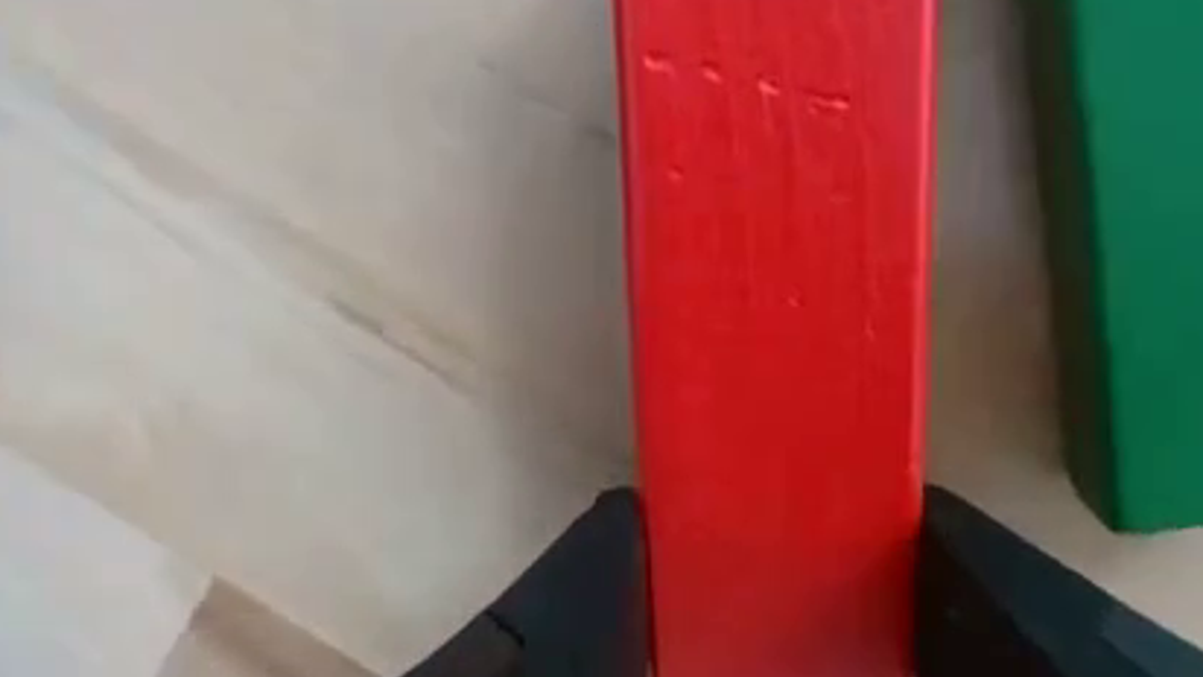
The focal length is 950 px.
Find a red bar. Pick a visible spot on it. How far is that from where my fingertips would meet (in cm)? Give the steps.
Where the fingertips would meet: at (775, 527), depth ~ 10.9 cm
Red bar: at (783, 304), depth ~ 8.5 cm
Forward = object depth - fingertip depth = 8.5 - 10.9 = -2.4 cm
Right of the fingertips ~ -0.1 cm
Down from the fingertips ~ -2.4 cm
Straight-line distance = sqrt(forward**2 + right**2 + down**2) = sqrt((-2.4)**2 + (-0.1)**2 + (-2.4)**2) = 3.4 cm
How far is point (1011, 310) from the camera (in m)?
0.100
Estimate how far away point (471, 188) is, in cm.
9.8
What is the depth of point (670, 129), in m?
0.082
